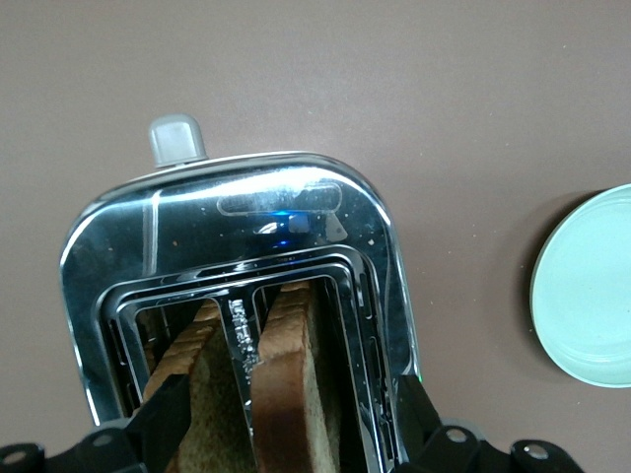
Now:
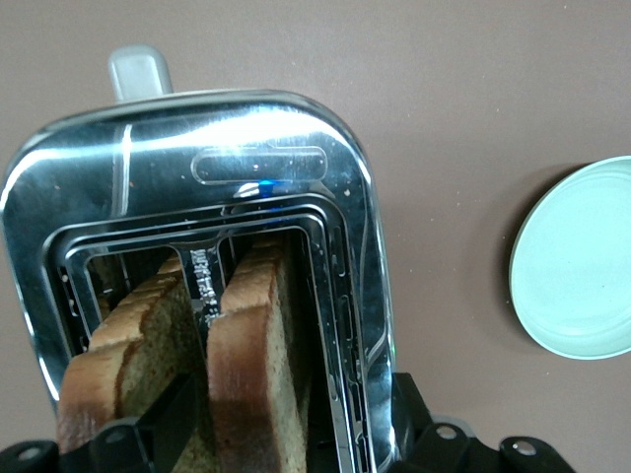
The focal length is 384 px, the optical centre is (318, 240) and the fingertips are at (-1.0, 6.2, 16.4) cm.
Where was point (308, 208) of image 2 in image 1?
[335, 257]
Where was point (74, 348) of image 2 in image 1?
[122, 395]
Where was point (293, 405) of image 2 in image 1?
[327, 444]
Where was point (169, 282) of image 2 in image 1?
[207, 332]
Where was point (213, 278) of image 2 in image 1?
[249, 325]
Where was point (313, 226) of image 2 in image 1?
[340, 273]
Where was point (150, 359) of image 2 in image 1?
[195, 410]
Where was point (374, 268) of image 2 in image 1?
[399, 311]
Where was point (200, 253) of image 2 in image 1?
[237, 303]
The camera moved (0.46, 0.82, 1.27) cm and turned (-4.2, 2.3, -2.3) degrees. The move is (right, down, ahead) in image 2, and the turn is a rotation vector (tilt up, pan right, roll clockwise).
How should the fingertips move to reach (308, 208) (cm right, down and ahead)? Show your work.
Match in image 1: (335, 257)
Lens distortion: small
With the camera's turn undone = (335, 257) rotated by (4.2, -2.3, 2.3) degrees = (319, 229)
Parallax in y = 229 - 208 = 21 px
Pixels from centre = 229 - 240 = -11 px
Depth = (focal length * move down - pixels from centre * move ahead) / parallax = (384 * 0.82 - (-11) * 1.27) / 21 = (314.88 - (-13.97)) / 21 = 328.85 / 21 = 15.7 cm
Right of the camera = (x - centre x) * depth / focal length = (308 - 318) * 15.7 / 384 = -0.4 cm
Down from the camera = (y - centre y) * depth / focal length = (208 - 240) * 15.7 / 384 = -1.3 cm
Offset = (right, down, depth) - fingertips = (-0.4, -1.3, 15.7) - (-1.0, 6.2, 16.4) = (0.6, -7.5, -0.7) cm
Between the fingers? no
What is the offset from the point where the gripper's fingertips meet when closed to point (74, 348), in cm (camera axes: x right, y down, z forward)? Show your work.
Match in image 1: (122, 395)
Lens distortion: small
With the camera's turn undone = (122, 395) rotated by (4.2, -2.3, 2.3) degrees = (102, 358)
Parallax in x = 102 - 74 = 28 px
Pixels from centre = 102 - 318 = -216 px
Depth = (focal length * move right - pixels from centre * move ahead) / parallax = (384 * 0.46 - (-216) * 1.27) / 28 = (176.64 - (-274.32)) / 28 = 450.96 / 28 = 16.1 cm
Right of the camera ~ -10.4 cm
Down from the camera ~ 4.6 cm
Offset = (right, down, depth) - fingertips = (-10.4, 4.6, 16.1) - (-1.0, 6.2, 16.4) = (-9.4, -1.6, -0.3) cm
Between the fingers? no
